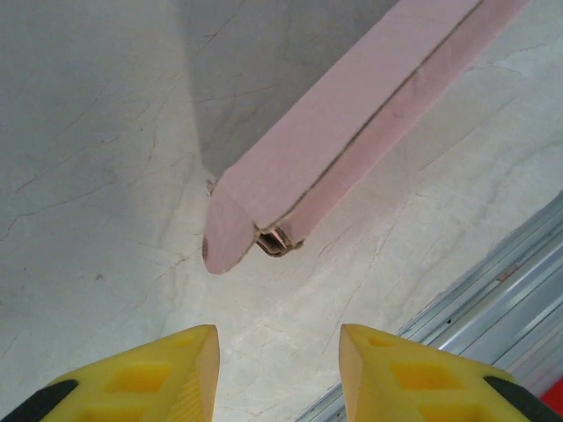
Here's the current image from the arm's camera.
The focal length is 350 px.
### How far does the point at (452,344) lie from the point of view of this shot, in cm?
28.1 cm.

### How far does the camera sit from the point at (479,337), in cm?
28.7 cm.

### Say the depth of the point at (339,287). Measure in cm.
25.8 cm.

### Quick one: depth of the point at (524,92), in cm?
27.1 cm.

### How far does the camera sit from the point at (522,192), in cm?
28.1 cm.

### Find the distance between the point at (189,266) and the camera. Measure in cm.
23.4 cm.

### If you stretched a string from the point at (479,337) straight to the point at (522,192), how long would it be, in cm?
12.6 cm.

